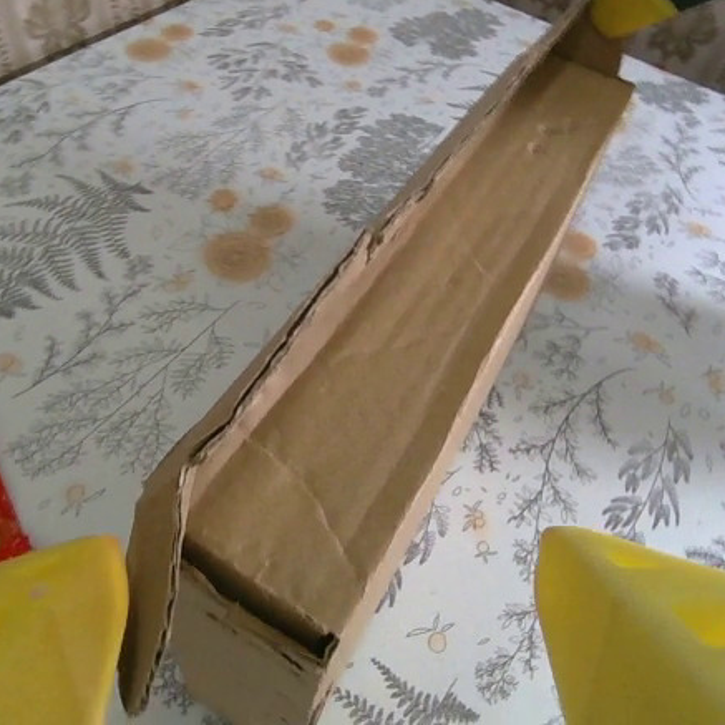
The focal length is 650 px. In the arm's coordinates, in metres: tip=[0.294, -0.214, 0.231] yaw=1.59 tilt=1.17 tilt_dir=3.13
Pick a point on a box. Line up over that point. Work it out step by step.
Box: pixel (274, 525)
Going straight down, the gripper lands at: (307, 674)
Offset right in the picture ≈ -0.009 m
Offset up in the picture ≈ 0.027 m
Picture right, in the arm's axes = (cos(yaw), sin(yaw)) = (cos(1.59), sin(1.59)) = (-0.019, 1.000)
Picture up, in the arm's axes = (-sin(yaw), cos(yaw)) = (-1.000, -0.019)
Move = offset right * picture right + offset up * picture up = -0.009 * (-0.019, 1.000) + 0.027 * (-1.000, -0.019) = (-0.027, -0.010) m
New position = tip + move = (0.294, -0.214) + (-0.027, -0.010) = (0.267, -0.224) m
Length of the move = sqrt((-0.027)^2 + (-0.010)^2) = 0.029 m
Already lined up (within 0.02 m)? 0.029 >= 0.02, so no
